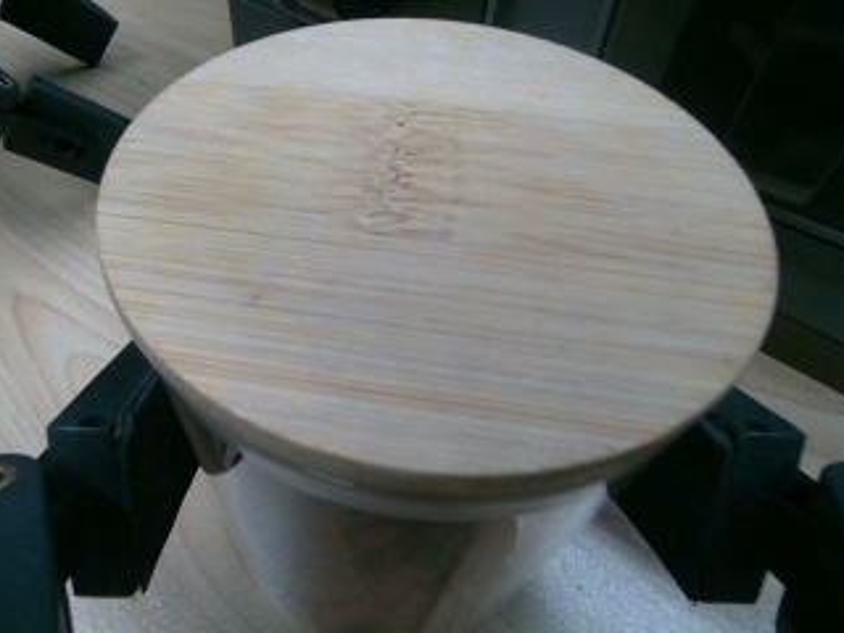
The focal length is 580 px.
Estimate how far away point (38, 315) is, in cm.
16.4
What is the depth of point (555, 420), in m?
0.048
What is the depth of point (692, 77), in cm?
11.7
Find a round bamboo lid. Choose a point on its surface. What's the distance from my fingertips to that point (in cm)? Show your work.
Where the fingertips would meet: pixel (387, 349), depth ≈ 11.2 cm
Round bamboo lid: pixel (433, 233), depth ≈ 6.1 cm
Forward = object depth − fingertip depth = 6.1 − 11.2 = -5.1 cm
Right of the fingertips ≈ 0.1 cm
Down from the fingertips ≈ -1.5 cm
Distance = √(forward² + right² + down²) = √((-5.1)² + 0.1² + (-1.5)²) = 5.3 cm
